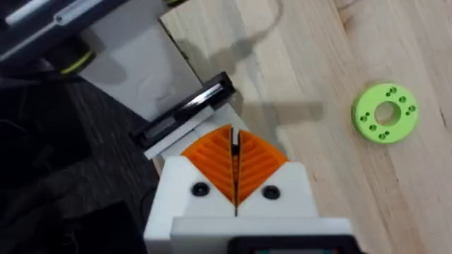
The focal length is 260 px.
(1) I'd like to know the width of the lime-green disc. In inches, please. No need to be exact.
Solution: 3
